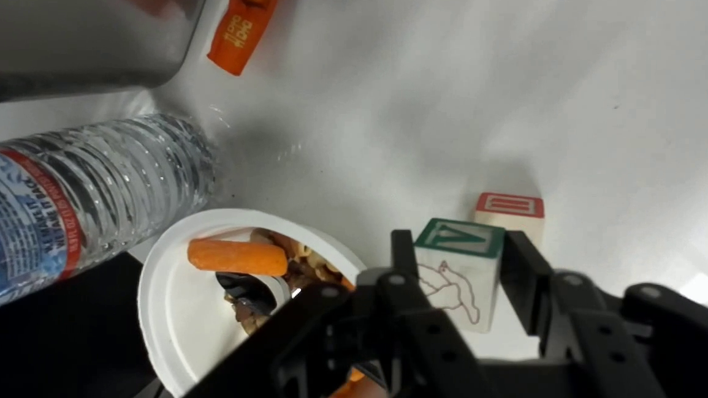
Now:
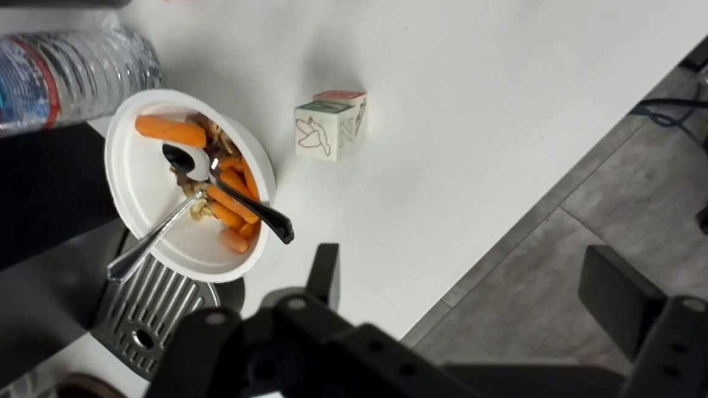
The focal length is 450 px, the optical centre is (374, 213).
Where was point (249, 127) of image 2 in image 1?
[345, 240]
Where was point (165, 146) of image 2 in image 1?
[222, 270]
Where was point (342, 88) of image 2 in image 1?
[504, 190]
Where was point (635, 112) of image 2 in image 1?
hidden
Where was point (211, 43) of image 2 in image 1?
[291, 128]
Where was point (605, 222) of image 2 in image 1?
hidden
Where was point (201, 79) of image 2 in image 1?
[273, 177]
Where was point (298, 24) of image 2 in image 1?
[432, 102]
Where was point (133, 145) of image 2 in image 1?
[178, 276]
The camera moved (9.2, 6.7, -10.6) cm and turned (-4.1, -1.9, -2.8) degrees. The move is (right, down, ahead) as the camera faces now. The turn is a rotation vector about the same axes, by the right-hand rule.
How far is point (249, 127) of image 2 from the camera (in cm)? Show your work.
Match in image 1: (345, 240)
Lens distortion: small
Without the rotation = (345, 240) rotated by (4.1, 1.9, 2.8) degrees = (359, 207)
Parallax in x = 359 − 249 = 110 px
Pixels from centre = 359 − 374 = -15 px
Depth = (focal length × move right − pixels from centre × move ahead) ÷ parallax = (450 × 9.2 − (-15) × (-10.6)) ÷ 110 = (4140 − 159) ÷ 110 = 3981 ÷ 110 = 36.2 cm
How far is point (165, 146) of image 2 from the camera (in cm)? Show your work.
Match in image 1: (222, 270)
Lens distortion: small
Without the rotation = (222, 270) rotated by (4.1, 1.9, 2.8) degrees = (238, 230)
Parallax in y = 230 − 146 = 84 px
Pixels from centre = 230 − 213 = 17 px
Depth = (focal length × move down − pixels from centre × move ahead) ÷ parallax = (450 × 6.7 − 17 × (-10.6)) ÷ 84 = (3015 − (-180.2)) ÷ 84 = 3195.2 ÷ 84 = 38.0 cm
